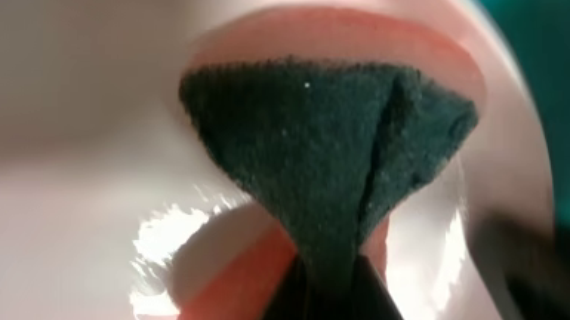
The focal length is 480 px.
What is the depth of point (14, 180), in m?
0.094
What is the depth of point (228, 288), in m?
0.111
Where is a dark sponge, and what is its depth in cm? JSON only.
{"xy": [332, 135], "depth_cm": 9.9}
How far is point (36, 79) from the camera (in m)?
0.088
